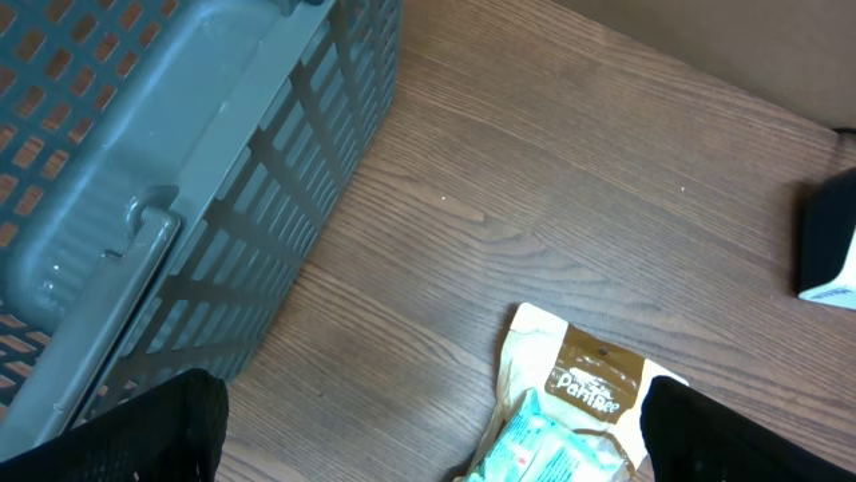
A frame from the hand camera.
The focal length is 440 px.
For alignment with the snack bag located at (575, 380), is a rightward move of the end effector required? yes
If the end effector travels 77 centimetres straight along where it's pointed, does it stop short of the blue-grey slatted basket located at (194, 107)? no
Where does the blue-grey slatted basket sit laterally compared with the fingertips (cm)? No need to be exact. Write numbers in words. twenty-three centimetres to the left
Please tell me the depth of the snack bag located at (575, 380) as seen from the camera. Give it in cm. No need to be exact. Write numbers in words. thirty-five centimetres
